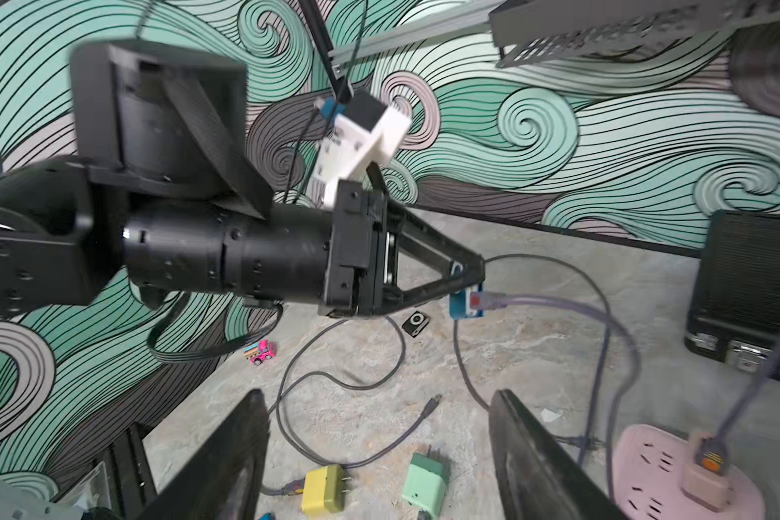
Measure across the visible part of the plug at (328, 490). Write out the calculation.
True size ≈ 5.0 cm
Edge pixels: (304, 487), (344, 493)
Size in pixels = √((344 − 304)² + (493 − 487)²) = 40 px
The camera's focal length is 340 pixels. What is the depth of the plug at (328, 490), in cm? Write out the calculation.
Distance = focal length × true size / size in pixels = 340 × 5.0 / 40 = 42.5 cm
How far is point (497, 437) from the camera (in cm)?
9.2
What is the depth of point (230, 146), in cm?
15.6
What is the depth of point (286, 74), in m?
0.746
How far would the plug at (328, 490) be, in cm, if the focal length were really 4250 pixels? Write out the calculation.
Distance = focal length × true size / size in pixels = 4250 × 5.0 / 40 = 531.2 cm
